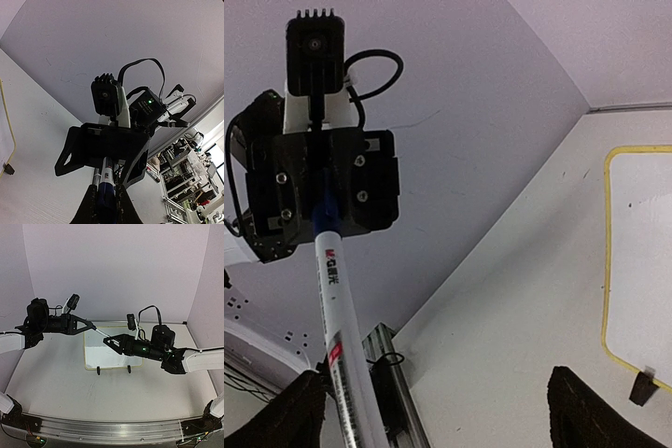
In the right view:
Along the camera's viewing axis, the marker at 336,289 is 95 mm out.
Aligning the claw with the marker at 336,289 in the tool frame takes 33 mm left and 27 mm up.
